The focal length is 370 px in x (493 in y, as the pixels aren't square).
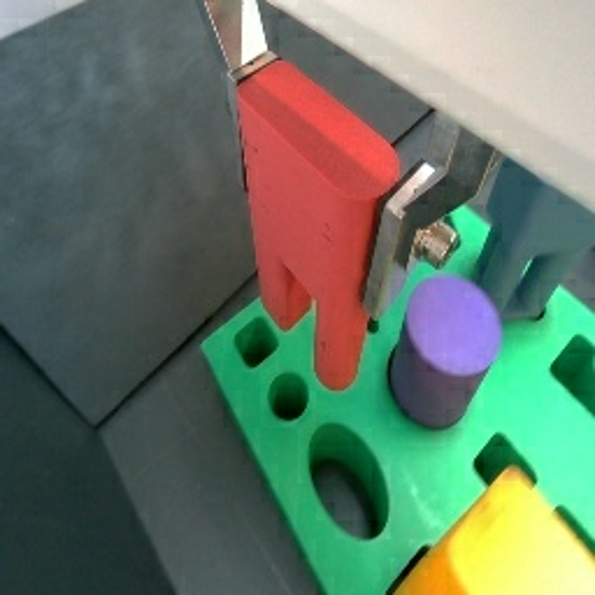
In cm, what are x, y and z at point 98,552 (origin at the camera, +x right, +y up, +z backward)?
(-10.6, -10.4, -19.9)

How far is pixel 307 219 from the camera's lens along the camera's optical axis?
12.9cm

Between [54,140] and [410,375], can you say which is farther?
[54,140]

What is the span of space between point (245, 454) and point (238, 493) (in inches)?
0.85

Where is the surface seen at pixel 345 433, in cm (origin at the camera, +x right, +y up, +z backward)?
(3.5, -6.4, -23.1)

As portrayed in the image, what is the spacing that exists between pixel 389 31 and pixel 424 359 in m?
0.14

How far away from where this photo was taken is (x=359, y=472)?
25.2 centimetres

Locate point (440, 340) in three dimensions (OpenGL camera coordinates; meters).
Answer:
(0.079, -0.016, -0.192)

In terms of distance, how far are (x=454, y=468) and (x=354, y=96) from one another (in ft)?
1.00

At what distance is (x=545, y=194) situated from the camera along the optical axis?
173 millimetres

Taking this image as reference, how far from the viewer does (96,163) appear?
27.9 centimetres

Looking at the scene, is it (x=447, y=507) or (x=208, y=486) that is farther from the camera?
(x=208, y=486)

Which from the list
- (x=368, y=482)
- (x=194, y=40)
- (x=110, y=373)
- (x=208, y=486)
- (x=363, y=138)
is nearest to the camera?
(x=363, y=138)

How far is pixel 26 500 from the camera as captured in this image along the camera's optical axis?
0.18 metres

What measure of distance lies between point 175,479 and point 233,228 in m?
0.17

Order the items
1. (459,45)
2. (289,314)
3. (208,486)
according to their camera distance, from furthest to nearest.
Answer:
1. (208,486)
2. (289,314)
3. (459,45)

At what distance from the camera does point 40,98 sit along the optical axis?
26.1 centimetres

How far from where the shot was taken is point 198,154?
31.6 centimetres

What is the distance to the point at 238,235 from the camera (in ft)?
1.10

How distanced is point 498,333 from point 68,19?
0.33 metres

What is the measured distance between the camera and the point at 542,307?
243mm

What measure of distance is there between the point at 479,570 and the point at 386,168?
0.293ft

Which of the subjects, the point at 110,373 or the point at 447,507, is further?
the point at 110,373
